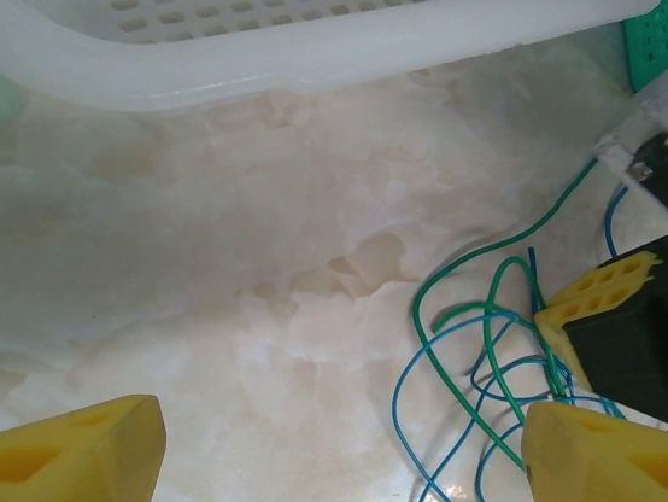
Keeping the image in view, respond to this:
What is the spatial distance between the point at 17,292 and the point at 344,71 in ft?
0.461

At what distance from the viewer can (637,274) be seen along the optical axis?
0.618 feet

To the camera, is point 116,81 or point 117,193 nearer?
point 116,81

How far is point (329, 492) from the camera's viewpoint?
19.6 centimetres

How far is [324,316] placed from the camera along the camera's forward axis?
8.18 inches

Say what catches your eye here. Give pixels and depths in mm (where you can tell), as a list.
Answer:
- looped cables [480,354]
- white basket [324,40]: 109 mm

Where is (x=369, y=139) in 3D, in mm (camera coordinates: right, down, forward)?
(17, -54, 230)

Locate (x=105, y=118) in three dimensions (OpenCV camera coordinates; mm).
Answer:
(-91, -53, 189)

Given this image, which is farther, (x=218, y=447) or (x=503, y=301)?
(x=503, y=301)

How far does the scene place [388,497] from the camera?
204 millimetres

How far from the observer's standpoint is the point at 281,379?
197 millimetres

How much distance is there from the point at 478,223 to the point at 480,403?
8.9 cm

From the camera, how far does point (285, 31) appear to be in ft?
0.347

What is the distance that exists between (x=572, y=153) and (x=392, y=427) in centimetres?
19.1

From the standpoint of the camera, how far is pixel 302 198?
0.699ft

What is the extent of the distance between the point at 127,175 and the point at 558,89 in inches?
9.73

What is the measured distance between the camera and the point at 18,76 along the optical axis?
86mm

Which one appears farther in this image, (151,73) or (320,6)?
(320,6)
